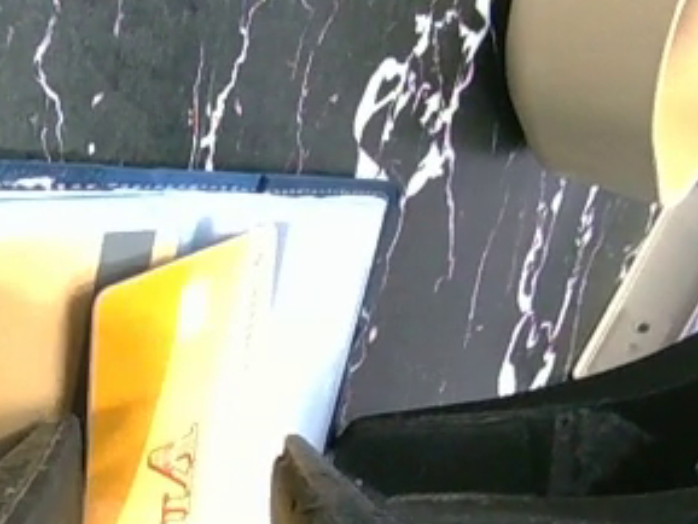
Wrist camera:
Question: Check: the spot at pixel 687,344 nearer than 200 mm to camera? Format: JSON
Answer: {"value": false}

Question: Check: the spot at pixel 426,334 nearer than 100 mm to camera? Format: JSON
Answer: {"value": false}

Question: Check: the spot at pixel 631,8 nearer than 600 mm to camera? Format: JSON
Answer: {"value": true}

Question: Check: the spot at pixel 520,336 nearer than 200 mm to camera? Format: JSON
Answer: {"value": false}

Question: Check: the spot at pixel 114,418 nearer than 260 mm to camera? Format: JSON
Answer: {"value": true}

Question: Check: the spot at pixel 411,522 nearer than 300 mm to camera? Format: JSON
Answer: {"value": true}

